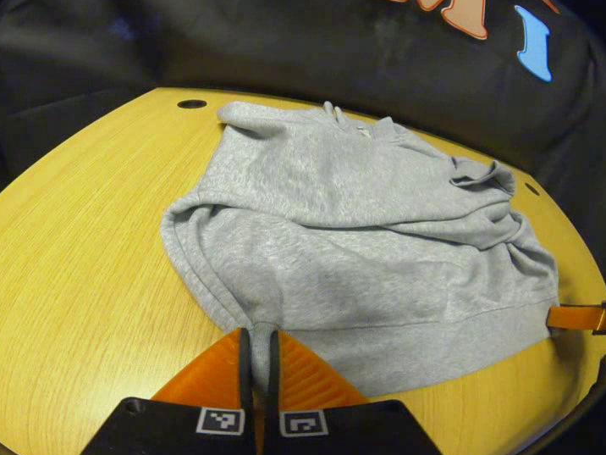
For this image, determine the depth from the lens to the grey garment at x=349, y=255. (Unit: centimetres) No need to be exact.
19 centimetres.
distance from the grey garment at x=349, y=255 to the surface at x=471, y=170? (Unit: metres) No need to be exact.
0.26 metres.
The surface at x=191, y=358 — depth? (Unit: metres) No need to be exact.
0.13 metres.
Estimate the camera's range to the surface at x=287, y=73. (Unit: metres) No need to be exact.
0.45 metres.
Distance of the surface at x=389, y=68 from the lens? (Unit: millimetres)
446 millimetres.
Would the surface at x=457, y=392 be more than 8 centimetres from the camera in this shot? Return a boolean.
True
